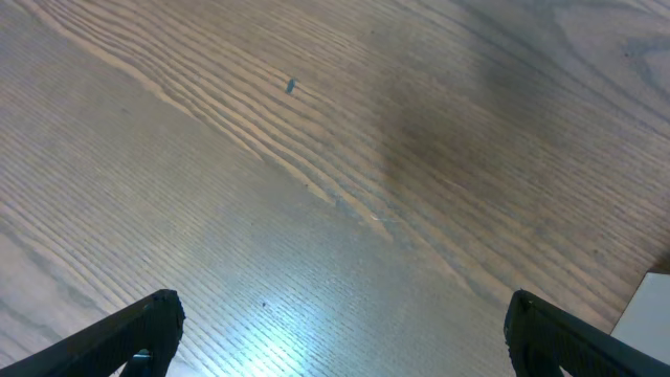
what depth is the spot at pixel (226, 159) at
Measure in inches.
=> ~12.4 inches
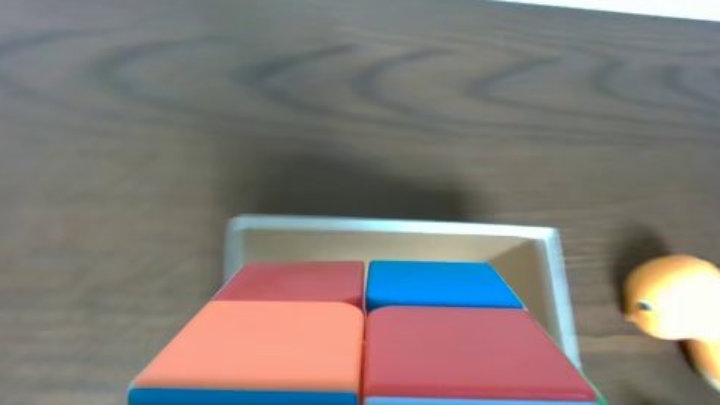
what depth is the spot at pixel (642, 371) at
Measure in inches.
=> ~15.0 inches
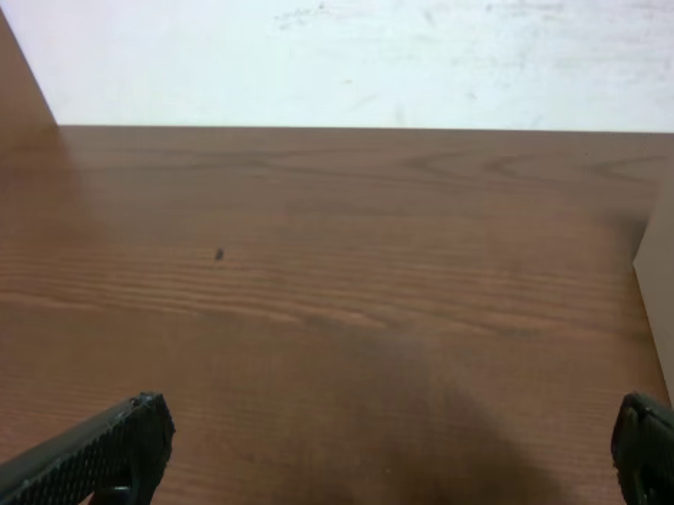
what depth is the spot at pixel (369, 146) at
Measure in inches.
=> ~22.2 inches
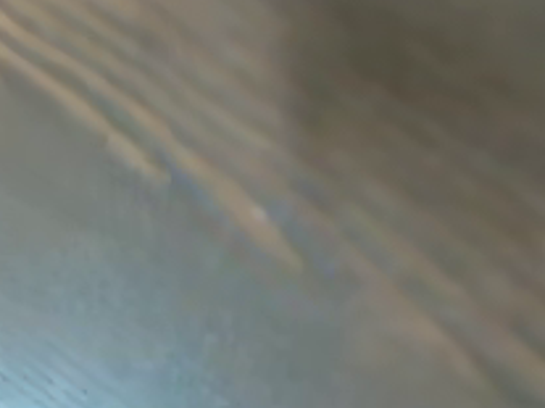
what depth is the spot at pixel (132, 103) at
Measure in inches.
=> ~12.6 inches
